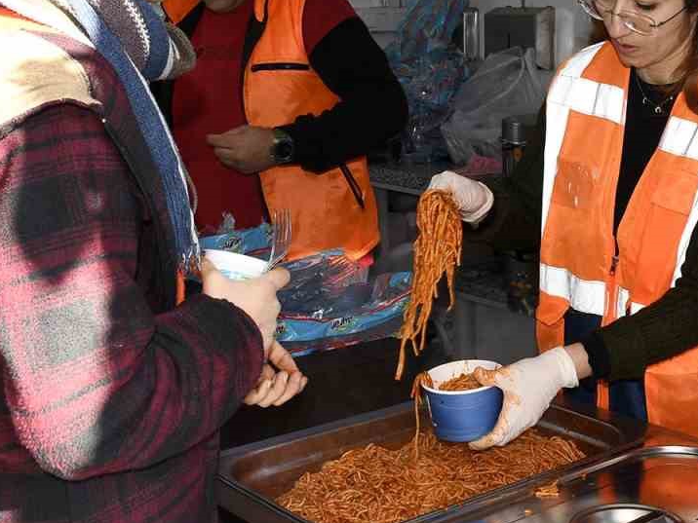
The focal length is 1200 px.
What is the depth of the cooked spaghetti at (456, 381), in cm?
210.0
